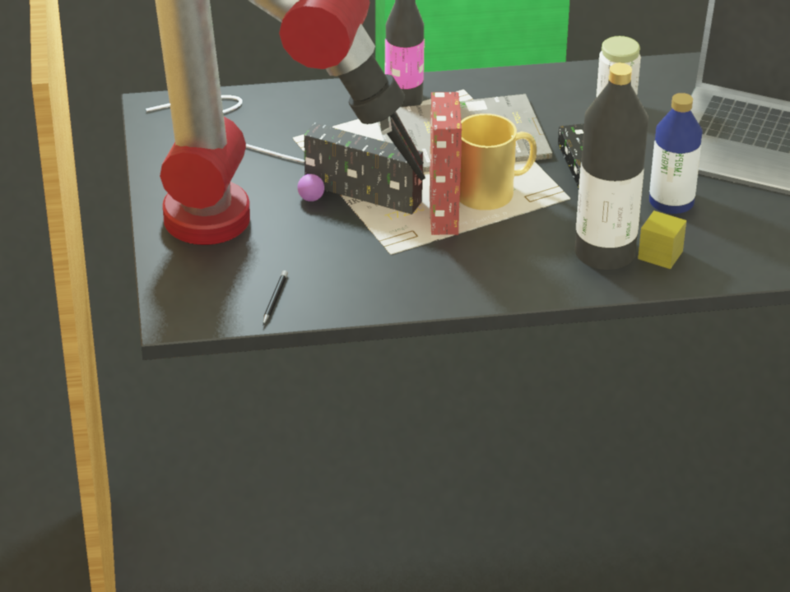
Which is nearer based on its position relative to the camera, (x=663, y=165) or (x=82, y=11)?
(x=663, y=165)

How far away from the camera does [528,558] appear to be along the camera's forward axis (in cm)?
385.6

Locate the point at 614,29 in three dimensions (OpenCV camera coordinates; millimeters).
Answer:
(541, -659, 5274)

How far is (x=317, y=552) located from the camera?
3.865 m

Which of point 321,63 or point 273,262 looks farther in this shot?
point 273,262

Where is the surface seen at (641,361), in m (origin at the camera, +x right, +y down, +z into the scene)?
(0.494, 0.131, 4.287)

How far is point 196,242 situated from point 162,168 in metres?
0.126

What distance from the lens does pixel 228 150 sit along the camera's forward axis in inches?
120.09

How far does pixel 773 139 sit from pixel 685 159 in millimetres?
254

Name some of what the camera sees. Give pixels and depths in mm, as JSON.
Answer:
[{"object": "bottle", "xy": [676, 158], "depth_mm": 3103}]

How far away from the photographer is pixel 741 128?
3319mm

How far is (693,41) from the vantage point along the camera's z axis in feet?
17.166

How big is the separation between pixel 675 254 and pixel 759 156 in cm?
29.7

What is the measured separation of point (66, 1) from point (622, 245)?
8.781ft

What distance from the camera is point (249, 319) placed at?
2965mm

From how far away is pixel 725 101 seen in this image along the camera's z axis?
3.377m

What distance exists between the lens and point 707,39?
3372 mm

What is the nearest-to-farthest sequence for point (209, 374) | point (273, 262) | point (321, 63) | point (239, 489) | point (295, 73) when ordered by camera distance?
point (321, 63) → point (273, 262) → point (239, 489) → point (209, 374) → point (295, 73)
